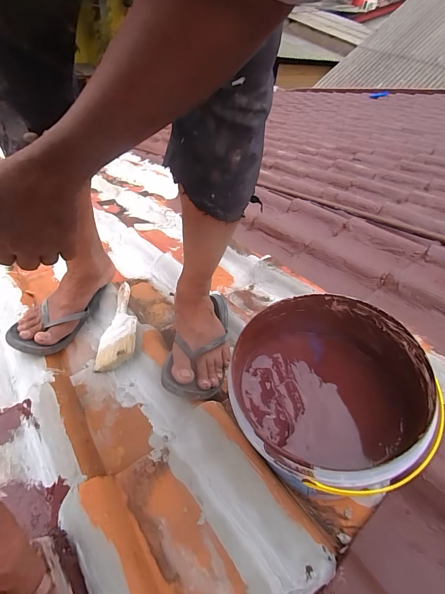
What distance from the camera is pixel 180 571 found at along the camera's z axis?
370 mm

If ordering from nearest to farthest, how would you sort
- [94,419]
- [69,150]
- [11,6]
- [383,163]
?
[69,150] < [11,6] < [94,419] < [383,163]

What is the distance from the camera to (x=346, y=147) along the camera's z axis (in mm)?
1951

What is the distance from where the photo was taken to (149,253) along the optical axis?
3.087ft

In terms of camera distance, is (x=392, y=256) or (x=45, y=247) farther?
(x=392, y=256)

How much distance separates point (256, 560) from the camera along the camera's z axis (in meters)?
0.38

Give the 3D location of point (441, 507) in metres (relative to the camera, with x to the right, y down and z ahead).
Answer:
(0.258, 0.248, 0.390)

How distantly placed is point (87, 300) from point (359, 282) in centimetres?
64.6

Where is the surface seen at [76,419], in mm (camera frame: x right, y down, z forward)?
(-235, 196, 516)

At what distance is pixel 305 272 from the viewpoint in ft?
2.97

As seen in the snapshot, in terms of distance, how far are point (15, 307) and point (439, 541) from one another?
86.8 cm

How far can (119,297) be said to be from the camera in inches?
27.44

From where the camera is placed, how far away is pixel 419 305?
0.69m

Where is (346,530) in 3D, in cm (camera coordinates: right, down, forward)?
(14.8, 27.8, 39.3)

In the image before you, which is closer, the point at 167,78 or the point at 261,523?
the point at 167,78

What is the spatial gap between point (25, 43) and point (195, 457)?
0.57m

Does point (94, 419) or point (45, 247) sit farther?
point (94, 419)

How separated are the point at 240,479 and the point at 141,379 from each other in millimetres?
250

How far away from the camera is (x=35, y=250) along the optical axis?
352 mm

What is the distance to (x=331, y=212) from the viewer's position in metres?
1.10

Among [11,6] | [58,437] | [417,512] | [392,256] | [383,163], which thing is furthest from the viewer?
[383,163]

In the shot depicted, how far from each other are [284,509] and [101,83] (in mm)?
481

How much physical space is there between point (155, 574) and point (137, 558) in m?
0.03
